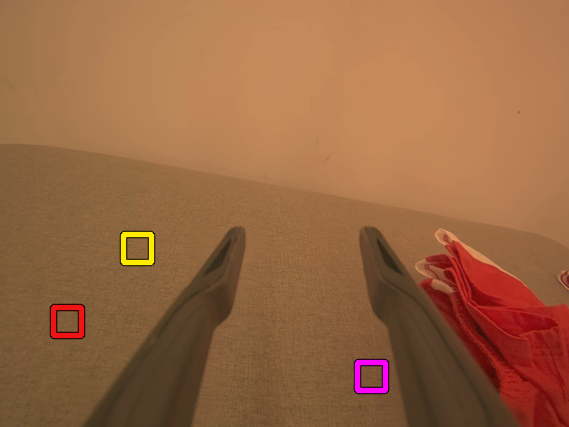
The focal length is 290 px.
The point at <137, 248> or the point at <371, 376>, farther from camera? The point at <137, 248>.
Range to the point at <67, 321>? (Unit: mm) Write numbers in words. One hundred ninety-nine millimetres.
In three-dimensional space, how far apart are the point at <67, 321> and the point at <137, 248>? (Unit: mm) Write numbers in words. Seventy-eight millimetres.
